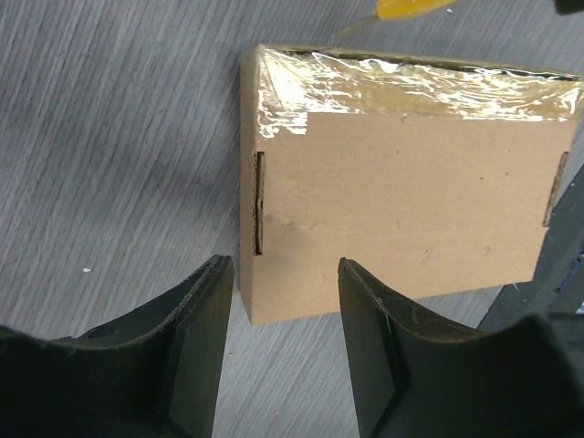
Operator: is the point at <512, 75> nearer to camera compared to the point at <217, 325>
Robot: no
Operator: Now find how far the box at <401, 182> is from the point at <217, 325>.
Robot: 11.9 cm
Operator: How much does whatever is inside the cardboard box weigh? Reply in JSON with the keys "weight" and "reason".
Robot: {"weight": null, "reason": "The photo can't show what is inside the box or how much it weighs."}
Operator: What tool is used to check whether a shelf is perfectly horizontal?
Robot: A spirit level.
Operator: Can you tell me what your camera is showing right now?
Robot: My two dark gripper fingers are over a brown cardboard box with shiny tape along one edge, lying on a grey surface, with part of a yellow object at the top.
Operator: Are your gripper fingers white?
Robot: No, my gripper fingers are black.
